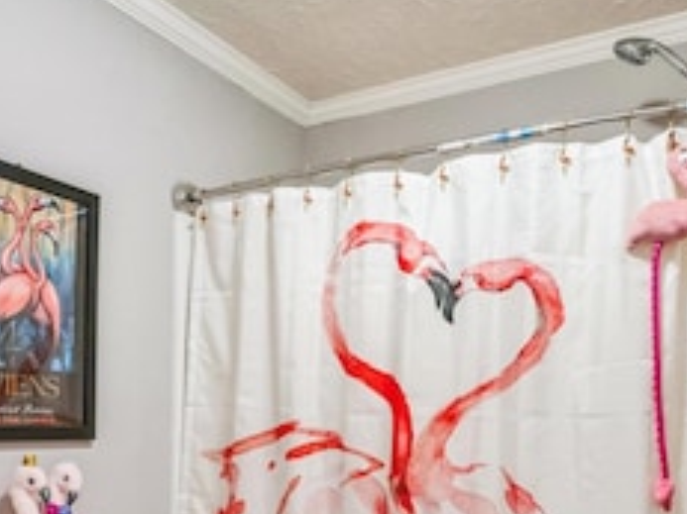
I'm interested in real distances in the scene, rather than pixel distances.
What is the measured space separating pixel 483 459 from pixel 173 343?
977mm

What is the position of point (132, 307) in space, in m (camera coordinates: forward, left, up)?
(2.21, 0.59, -0.15)

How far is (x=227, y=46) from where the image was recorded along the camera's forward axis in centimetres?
264

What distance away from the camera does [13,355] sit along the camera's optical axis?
5.87ft

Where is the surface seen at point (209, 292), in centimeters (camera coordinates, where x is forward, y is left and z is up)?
(233, 39, -11)

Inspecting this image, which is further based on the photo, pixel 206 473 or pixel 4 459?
pixel 206 473

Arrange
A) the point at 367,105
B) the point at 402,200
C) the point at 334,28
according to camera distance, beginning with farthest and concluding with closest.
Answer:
1. the point at 367,105
2. the point at 334,28
3. the point at 402,200

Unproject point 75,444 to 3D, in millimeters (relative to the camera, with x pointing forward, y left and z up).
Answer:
(1943, 682, -476)

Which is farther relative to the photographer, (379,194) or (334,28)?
(334,28)

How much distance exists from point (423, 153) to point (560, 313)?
0.49 m

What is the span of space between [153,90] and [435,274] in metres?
0.99

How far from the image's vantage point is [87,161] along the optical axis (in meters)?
2.09

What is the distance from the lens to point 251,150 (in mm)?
2829

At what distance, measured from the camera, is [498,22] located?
2.58 meters

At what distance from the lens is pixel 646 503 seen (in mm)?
1678

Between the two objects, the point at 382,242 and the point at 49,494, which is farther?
the point at 382,242

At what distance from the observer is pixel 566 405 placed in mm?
1782

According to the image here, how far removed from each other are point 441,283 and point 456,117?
43.0 inches

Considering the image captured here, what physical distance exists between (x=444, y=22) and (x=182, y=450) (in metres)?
1.47

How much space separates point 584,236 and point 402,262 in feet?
1.37

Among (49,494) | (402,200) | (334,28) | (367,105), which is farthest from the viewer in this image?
(367,105)

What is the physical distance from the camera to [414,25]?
2573 mm

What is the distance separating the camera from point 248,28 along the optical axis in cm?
254
